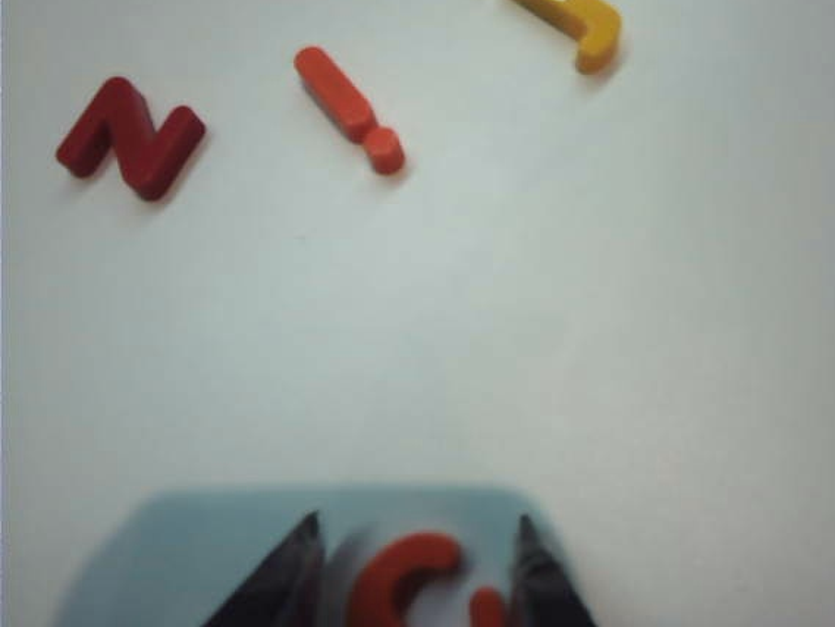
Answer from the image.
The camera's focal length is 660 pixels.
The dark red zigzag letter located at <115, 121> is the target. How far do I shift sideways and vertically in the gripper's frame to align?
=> Left: 0.065 metres, up: 0.041 metres.
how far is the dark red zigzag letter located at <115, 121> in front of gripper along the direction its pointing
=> Around 0.067 metres.
